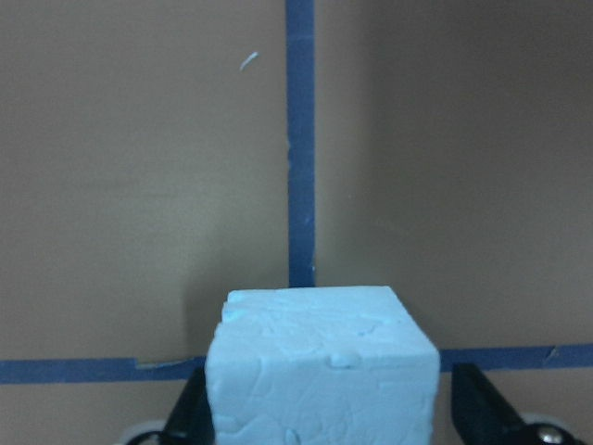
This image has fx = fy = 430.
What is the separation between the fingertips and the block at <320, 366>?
Around 5.7 cm
